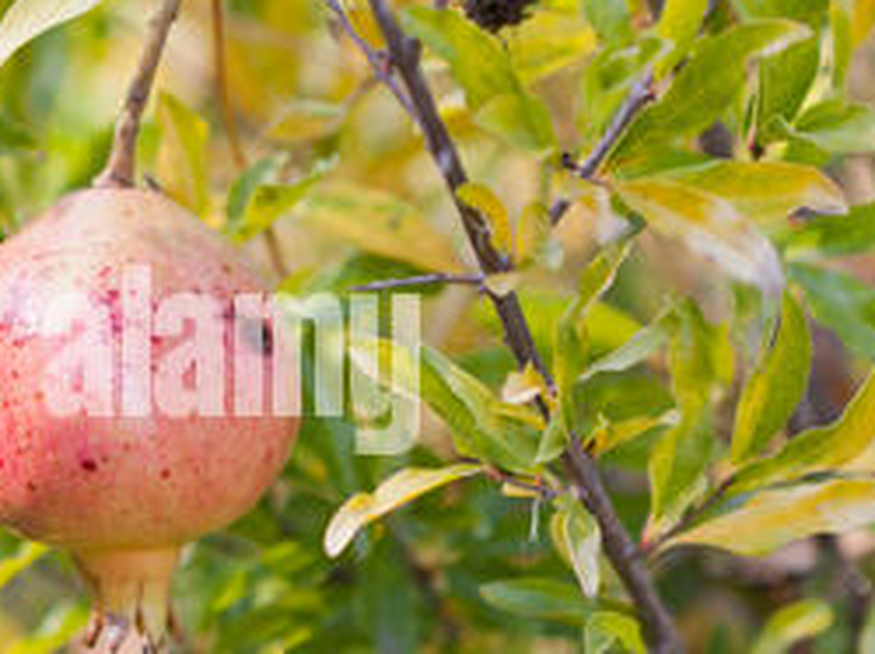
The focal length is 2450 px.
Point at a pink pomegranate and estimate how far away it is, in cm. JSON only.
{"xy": [110, 393], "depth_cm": 47.1}
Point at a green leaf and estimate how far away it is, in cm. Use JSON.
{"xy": [691, 421], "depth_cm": 52.6}
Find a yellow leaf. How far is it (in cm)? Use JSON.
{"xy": [796, 515], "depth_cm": 52.4}
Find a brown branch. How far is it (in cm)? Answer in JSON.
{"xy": [348, 26], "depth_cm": 49.3}
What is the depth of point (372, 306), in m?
0.544
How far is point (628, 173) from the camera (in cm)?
49.3
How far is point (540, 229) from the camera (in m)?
0.487
